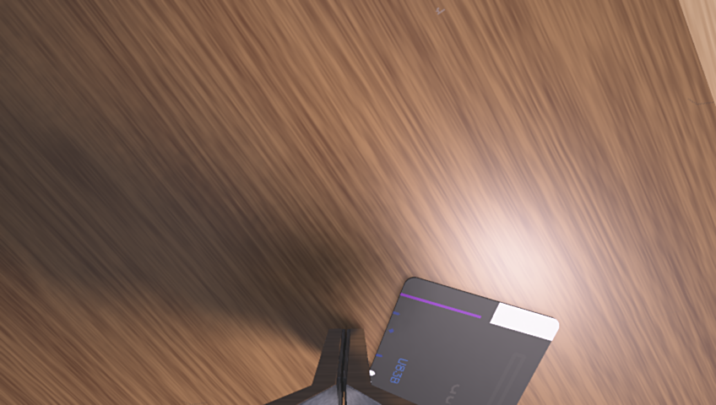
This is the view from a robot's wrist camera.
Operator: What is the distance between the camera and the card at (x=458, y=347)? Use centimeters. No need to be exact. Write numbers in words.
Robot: Eleven centimetres.
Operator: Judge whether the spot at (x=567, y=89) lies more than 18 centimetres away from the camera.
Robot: No.
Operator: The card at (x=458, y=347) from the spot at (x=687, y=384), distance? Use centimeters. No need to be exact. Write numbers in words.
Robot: Eight centimetres.
